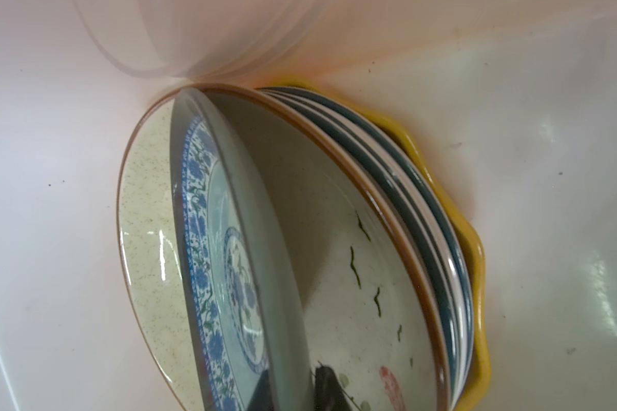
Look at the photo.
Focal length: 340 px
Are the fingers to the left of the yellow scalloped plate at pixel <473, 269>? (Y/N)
Y

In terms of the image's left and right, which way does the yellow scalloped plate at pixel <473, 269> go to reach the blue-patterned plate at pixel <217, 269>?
left

